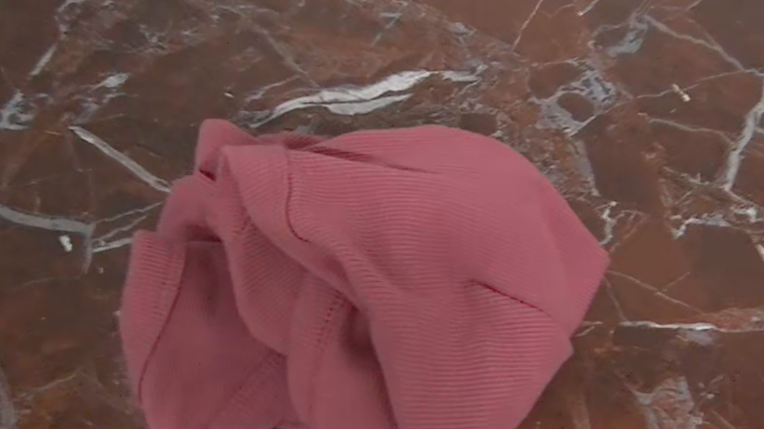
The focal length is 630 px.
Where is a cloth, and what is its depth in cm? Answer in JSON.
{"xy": [361, 286], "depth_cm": 20.1}
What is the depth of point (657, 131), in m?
0.33
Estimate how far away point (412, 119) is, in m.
0.33
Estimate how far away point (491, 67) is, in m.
0.35
